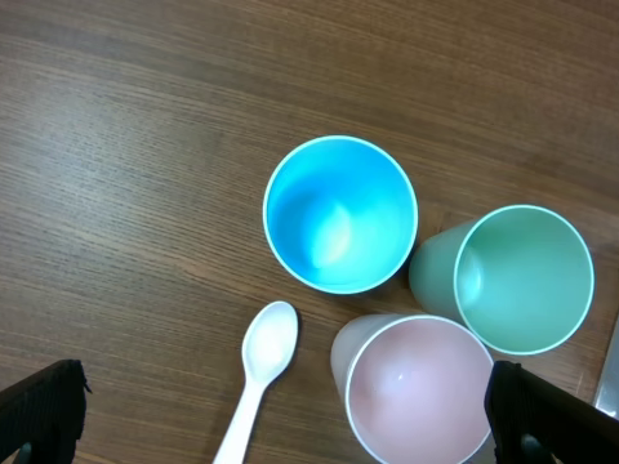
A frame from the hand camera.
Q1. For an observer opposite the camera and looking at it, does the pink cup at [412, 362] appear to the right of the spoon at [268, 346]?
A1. no

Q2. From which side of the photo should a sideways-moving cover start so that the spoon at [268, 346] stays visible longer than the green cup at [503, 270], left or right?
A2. right

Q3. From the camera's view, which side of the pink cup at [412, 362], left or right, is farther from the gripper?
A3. right

